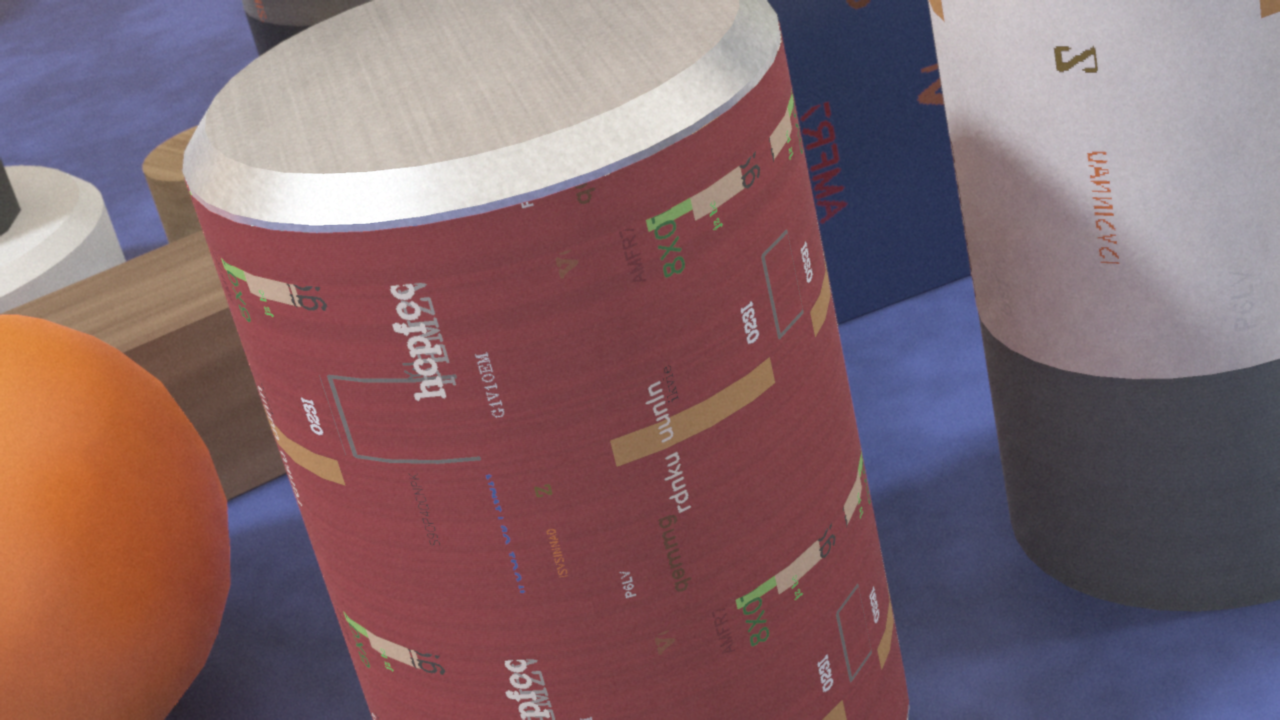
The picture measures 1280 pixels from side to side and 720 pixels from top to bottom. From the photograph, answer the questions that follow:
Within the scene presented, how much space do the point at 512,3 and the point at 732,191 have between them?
48mm

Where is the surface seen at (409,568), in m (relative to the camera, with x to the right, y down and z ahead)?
(-0.027, 0.025, 0.248)

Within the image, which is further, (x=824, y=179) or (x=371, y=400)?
(x=824, y=179)

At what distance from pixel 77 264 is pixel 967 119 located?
0.737 feet

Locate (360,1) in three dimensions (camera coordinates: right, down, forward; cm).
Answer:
(-6.7, -8.6, 50.3)

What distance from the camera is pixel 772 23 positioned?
248mm

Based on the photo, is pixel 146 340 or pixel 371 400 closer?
pixel 371 400

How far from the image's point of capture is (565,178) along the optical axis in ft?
0.726

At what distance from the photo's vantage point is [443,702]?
10.19 inches

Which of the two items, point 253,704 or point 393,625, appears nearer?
point 393,625

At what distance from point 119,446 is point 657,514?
0.323ft

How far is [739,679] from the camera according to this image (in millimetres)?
256

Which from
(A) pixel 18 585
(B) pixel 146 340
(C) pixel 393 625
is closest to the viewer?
(C) pixel 393 625

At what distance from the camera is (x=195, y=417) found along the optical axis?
0.385 metres

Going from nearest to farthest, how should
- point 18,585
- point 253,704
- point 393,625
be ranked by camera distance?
point 393,625
point 18,585
point 253,704

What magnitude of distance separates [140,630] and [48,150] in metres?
0.326

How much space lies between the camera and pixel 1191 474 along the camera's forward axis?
0.963ft

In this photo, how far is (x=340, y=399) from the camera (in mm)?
239

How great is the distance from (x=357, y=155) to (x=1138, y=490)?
13.0cm

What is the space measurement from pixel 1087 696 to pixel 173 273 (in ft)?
0.640

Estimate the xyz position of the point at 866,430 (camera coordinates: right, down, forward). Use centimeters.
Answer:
(4.0, 1.2, 36.9)

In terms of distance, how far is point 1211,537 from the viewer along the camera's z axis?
0.298m

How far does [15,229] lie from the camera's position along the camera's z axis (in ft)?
1.465
